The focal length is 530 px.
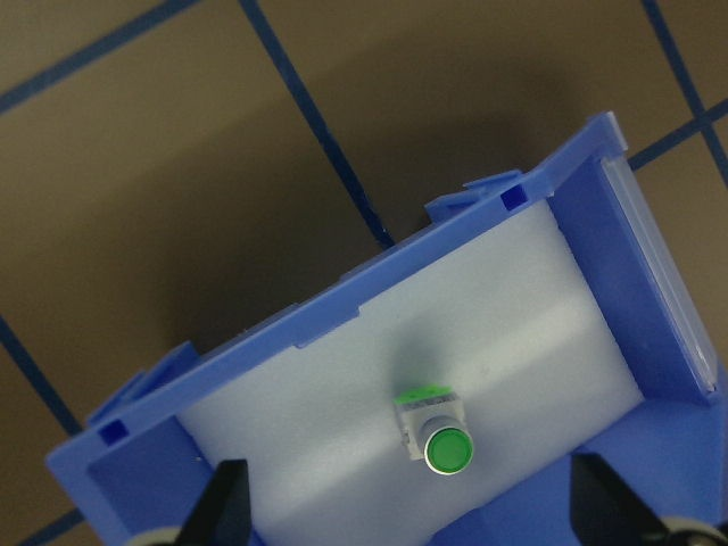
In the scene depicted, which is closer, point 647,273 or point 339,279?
point 647,273

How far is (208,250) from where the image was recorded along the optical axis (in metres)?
0.342

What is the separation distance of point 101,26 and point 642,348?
0.402m

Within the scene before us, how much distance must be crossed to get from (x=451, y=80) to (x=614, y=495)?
29.0cm

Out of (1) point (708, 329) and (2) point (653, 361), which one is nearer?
(2) point (653, 361)

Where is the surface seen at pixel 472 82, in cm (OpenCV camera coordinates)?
(6.9, -12.7, 35.1)

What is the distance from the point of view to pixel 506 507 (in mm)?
363

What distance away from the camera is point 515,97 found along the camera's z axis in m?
0.356

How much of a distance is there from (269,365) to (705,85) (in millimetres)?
362

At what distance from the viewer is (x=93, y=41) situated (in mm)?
321

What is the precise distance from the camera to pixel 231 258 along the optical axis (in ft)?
1.131

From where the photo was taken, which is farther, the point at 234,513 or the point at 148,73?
the point at 148,73

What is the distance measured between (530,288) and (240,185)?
207 millimetres

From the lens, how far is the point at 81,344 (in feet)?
1.111

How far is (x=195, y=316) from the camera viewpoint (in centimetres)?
34.6

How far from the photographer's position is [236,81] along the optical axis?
0.334m

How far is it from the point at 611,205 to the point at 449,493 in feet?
0.730

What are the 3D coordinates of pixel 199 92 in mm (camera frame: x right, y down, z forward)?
(-107, -113, 332)

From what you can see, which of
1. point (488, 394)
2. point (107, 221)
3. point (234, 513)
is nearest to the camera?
point (234, 513)

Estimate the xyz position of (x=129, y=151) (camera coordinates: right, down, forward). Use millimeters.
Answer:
(-151, -76, 331)

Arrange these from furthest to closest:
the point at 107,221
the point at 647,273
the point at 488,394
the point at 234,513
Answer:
the point at 488,394
the point at 107,221
the point at 647,273
the point at 234,513

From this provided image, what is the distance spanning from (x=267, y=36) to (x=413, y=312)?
0.659ft

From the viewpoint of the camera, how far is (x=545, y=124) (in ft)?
1.181
